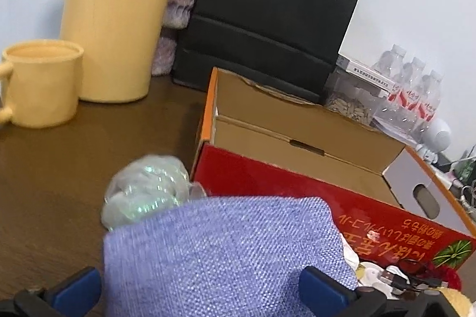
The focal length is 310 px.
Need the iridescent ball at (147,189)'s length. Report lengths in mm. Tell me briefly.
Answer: About 58 millimeters, I think.
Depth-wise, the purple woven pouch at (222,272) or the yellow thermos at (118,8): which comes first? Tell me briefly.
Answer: Closer: the purple woven pouch
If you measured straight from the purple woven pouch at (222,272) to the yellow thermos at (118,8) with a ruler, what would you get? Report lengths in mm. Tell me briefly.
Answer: Around 321 millimeters, point to point.
